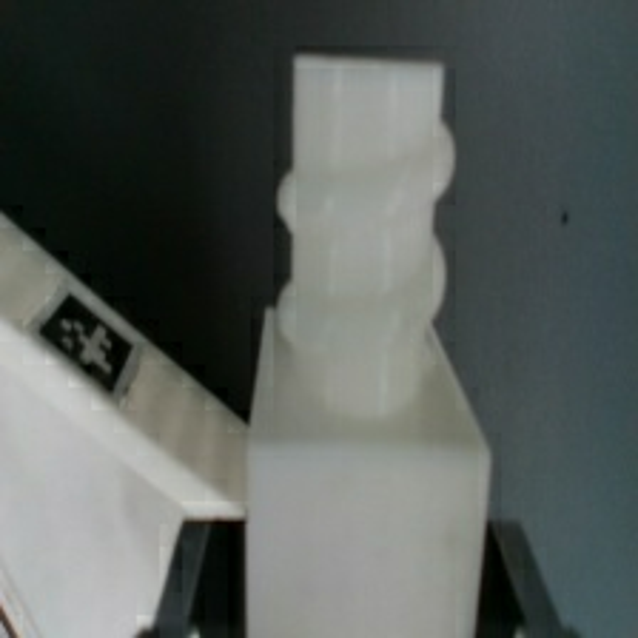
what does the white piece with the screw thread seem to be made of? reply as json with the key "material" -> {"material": "plastic"}
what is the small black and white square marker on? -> it's on the edge of the white panel at the left.
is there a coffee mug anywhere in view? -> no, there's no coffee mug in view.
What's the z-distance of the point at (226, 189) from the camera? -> 5.5 inches
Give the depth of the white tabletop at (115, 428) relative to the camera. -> 4.5 inches
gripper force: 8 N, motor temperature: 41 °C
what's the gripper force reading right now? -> it's 8 N
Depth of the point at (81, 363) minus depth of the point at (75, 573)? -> -1.5 inches
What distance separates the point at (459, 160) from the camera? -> 5.7 inches
